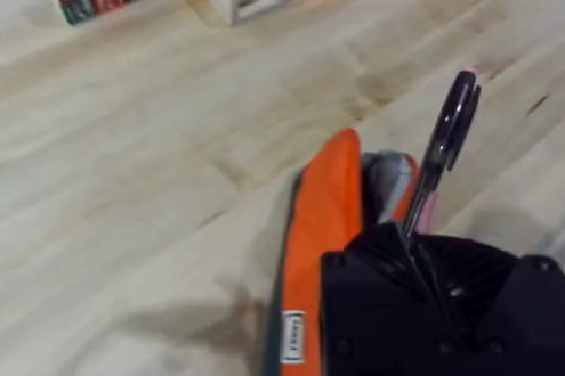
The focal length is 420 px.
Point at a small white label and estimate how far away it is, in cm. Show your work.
Location: (291, 346)
Opposite edges: (292, 310), (292, 362)
Size in the image = 362 − 310 = 52 px
Actual size ≈ 3.6 cm
Distance = focal length × actual size ÷ size in the image = 420 × 3.6 ÷ 52 = 29.1 cm
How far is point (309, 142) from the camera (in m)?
0.41
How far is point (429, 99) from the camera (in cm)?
46.8
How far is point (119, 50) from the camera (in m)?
0.41
